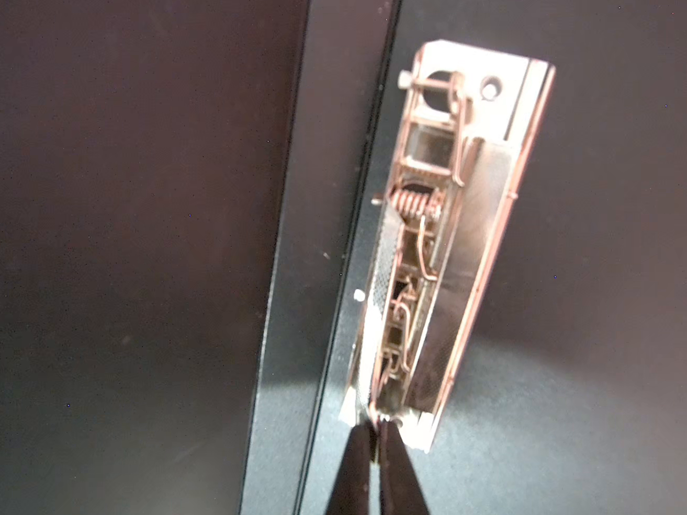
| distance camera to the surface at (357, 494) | 7.0 centimetres |
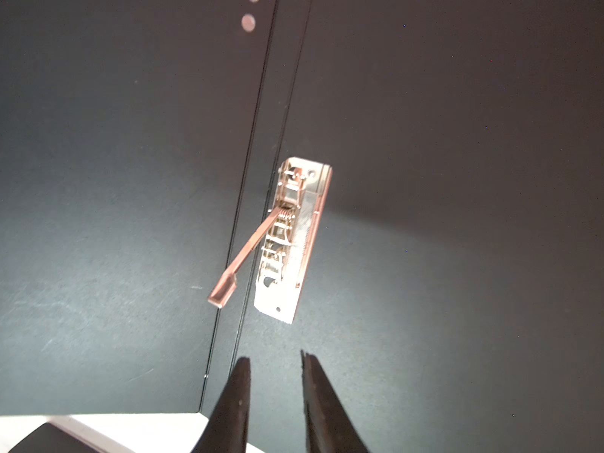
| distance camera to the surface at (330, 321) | 16.7 centimetres |
